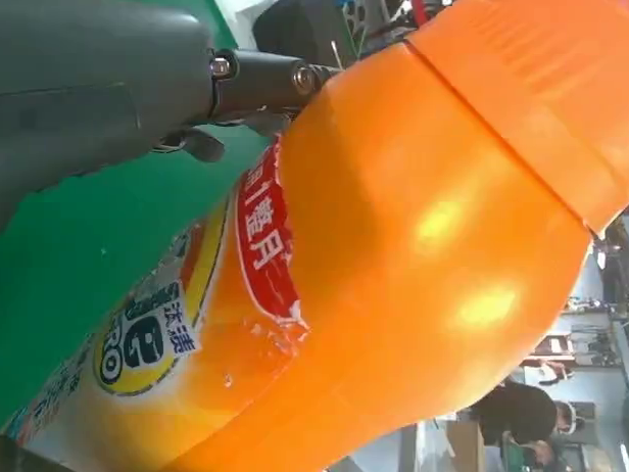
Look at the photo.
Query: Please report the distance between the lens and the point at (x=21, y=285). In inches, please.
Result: 13.1
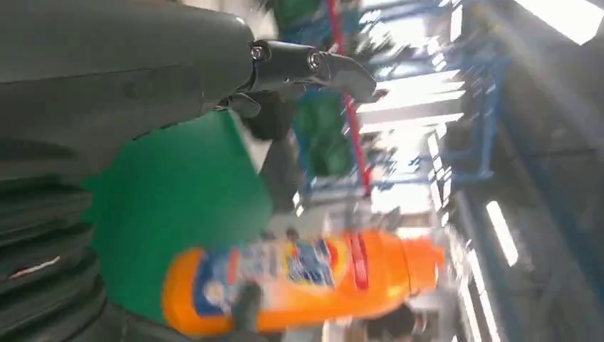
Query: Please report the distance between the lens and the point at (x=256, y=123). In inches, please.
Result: 31.8
